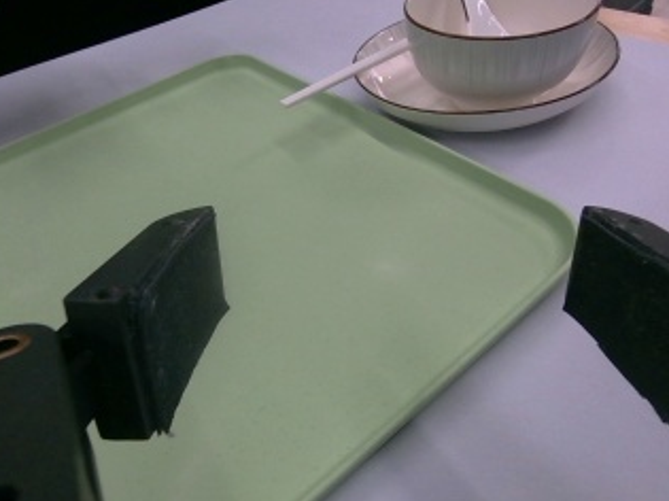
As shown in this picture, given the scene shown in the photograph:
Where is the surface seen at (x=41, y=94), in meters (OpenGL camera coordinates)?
(-0.296, 0.159, -0.491)

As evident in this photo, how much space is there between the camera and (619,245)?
8.4cm

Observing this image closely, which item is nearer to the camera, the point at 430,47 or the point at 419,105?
the point at 430,47

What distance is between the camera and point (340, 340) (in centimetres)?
20.3

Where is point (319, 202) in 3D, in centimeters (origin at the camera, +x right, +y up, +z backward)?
(-0.8, 2.8, -27.5)

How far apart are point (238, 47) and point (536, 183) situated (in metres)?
0.362

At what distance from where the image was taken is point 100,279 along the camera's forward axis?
0.078m

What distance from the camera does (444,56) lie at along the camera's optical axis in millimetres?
263

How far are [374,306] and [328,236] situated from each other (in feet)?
0.187

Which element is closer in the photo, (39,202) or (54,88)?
(39,202)

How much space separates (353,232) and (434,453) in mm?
123

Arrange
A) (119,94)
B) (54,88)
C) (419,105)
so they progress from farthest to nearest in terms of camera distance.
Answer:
(54,88) → (119,94) → (419,105)

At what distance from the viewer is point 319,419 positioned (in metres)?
0.179

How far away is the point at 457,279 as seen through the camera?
21.4 centimetres

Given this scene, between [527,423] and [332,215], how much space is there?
150 mm

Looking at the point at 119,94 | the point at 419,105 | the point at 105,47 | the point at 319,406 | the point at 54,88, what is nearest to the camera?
the point at 319,406

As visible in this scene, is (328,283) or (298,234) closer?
(328,283)

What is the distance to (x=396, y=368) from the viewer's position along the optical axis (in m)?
0.188

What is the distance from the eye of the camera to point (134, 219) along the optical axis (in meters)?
0.297

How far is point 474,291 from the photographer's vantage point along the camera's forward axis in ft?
0.680

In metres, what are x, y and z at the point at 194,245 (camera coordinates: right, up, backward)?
(-0.027, 0.001, -0.092)

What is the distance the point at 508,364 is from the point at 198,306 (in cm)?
13.6

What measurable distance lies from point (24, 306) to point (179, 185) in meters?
0.112
